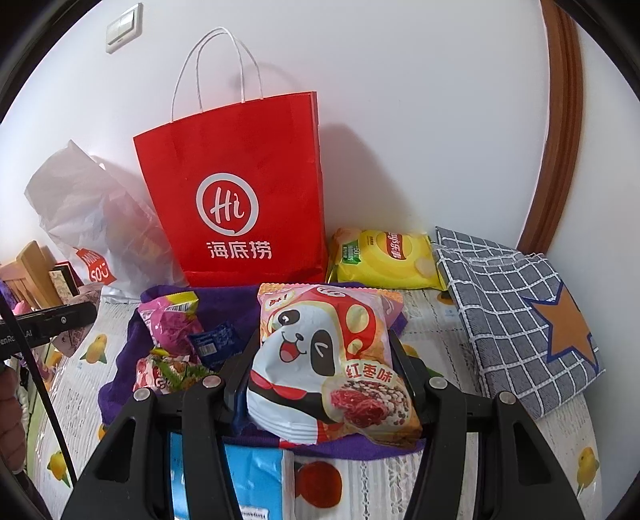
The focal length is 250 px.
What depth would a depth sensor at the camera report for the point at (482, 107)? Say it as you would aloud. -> Eleven inches
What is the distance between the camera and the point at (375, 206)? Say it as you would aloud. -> Sixteen inches
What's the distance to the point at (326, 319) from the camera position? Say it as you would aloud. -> Three inches
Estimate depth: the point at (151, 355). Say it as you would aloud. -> Ten inches
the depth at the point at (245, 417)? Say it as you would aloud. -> Three inches
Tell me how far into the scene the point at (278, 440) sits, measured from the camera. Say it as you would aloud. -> Seven inches
